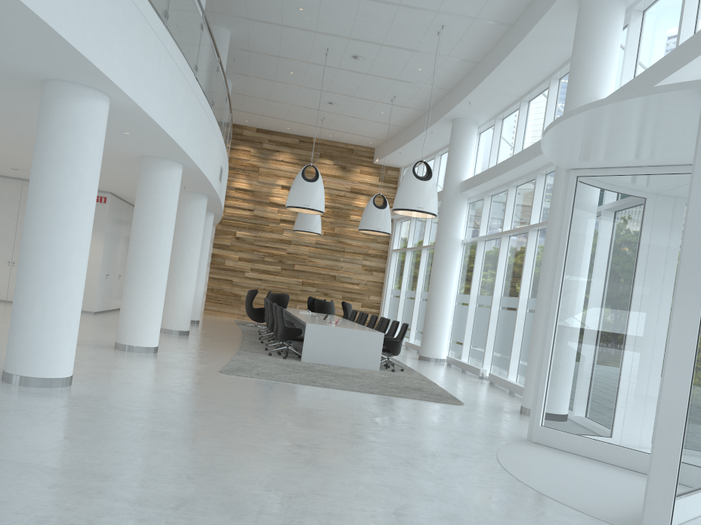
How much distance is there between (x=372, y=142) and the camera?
23.4 metres

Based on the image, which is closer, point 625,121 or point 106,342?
point 625,121

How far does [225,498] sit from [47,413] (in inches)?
95.0

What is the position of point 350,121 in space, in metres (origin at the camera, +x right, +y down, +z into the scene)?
(-0.01, -4.35, 20.97)

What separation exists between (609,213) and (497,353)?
7345 mm

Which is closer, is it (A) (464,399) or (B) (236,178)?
(A) (464,399)

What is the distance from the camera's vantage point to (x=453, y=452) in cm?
638

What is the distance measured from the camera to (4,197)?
16.7m

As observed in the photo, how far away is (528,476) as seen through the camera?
5.78 m

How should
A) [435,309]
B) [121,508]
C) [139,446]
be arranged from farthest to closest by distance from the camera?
1. [435,309]
2. [139,446]
3. [121,508]

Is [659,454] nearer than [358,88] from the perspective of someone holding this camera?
Yes

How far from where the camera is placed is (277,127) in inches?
911

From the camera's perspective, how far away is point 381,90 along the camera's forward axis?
57.6 ft

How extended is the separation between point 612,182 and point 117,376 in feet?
20.2

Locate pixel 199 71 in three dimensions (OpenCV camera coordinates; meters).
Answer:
(-2.29, -2.90, 10.40)

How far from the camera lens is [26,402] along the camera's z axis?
6.00m

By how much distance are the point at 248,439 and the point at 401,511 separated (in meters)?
1.89

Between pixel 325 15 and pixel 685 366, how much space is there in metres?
10.8

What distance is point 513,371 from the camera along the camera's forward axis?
1286 cm

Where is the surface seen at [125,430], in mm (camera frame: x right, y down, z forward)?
(-1862, 1388, 5473)

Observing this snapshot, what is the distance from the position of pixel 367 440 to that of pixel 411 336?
47.4ft

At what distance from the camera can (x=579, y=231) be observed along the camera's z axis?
7467mm

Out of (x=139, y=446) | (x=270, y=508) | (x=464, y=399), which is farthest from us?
(x=464, y=399)
